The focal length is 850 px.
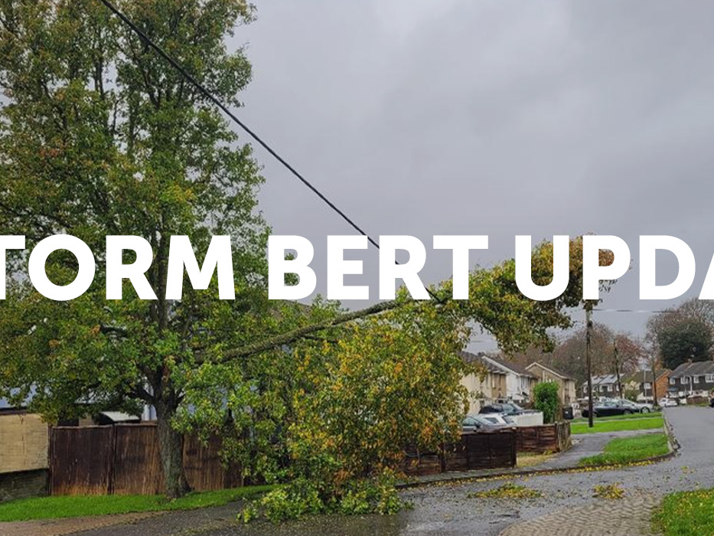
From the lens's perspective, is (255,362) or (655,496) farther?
(255,362)

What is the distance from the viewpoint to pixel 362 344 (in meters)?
17.5

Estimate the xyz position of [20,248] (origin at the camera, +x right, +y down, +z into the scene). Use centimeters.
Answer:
(-797, -46, 2046)

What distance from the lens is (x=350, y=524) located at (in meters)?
15.9

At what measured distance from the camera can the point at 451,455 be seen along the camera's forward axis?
2586 centimetres

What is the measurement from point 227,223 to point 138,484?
7.56 metres

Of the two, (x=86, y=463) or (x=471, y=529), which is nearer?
(x=471, y=529)

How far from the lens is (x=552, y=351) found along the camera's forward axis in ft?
59.5

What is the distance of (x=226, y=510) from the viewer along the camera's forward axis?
19063 mm

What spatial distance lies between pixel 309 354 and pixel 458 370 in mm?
3589

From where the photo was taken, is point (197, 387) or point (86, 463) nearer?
point (197, 387)

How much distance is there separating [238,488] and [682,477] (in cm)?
1152

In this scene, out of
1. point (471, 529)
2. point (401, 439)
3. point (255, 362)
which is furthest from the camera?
point (255, 362)

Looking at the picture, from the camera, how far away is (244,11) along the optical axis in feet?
75.2

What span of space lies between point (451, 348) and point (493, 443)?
9.69 meters

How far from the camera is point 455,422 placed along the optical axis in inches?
711

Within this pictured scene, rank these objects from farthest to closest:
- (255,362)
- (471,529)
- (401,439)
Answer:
1. (255,362)
2. (401,439)
3. (471,529)

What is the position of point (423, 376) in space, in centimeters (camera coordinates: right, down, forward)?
(135, 219, 1712)

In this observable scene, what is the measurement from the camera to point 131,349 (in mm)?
19524

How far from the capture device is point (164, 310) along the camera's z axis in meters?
22.1

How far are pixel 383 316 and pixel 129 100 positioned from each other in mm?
9434

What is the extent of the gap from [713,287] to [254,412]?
34.8 ft

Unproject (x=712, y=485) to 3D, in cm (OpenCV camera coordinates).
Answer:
(730, 445, 1717)
